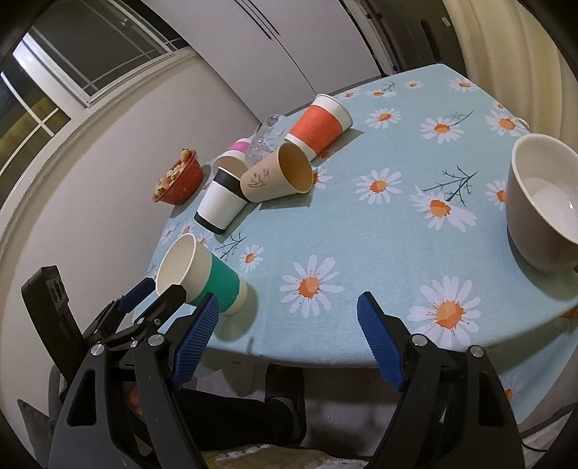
Between point <287, 122> and point <158, 213>, how far is it? In millimetres, please. Leave out the unit.

729

Can you tell me whether point <406, 312> or point <303, 430> is closer to the camera?

point <406, 312>

Distance of point <320, 348> from the lens? In millimetres, please. Leave out the unit.

174

i need the depth for point <360, 128>
In millimetres, please. Leave out the unit.

300

Along the viewing direction, how far away is point <158, 213>? In millimetres, please. Leave out the unit.

816

closest to cam between point <287, 122> and point <403, 202>?

point <403, 202>

How far apart, point to point, are point <406, 312> and point <303, 430>? In millimetres, please. Leave out the unit.

550

